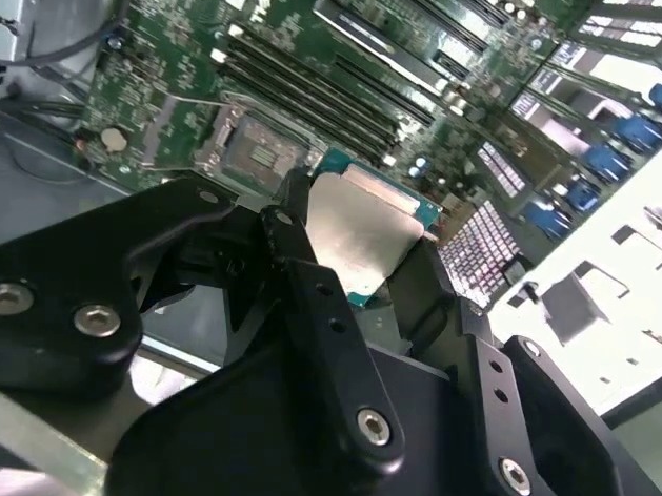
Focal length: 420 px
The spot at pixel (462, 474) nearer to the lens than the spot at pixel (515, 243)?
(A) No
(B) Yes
B
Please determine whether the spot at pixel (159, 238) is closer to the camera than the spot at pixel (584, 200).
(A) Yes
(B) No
A
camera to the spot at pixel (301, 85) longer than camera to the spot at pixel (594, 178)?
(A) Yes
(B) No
A
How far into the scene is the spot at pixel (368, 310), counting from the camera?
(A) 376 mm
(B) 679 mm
A
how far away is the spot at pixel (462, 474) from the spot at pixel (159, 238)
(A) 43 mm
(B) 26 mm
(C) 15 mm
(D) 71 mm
D
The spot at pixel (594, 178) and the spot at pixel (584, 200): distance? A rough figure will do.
13 mm
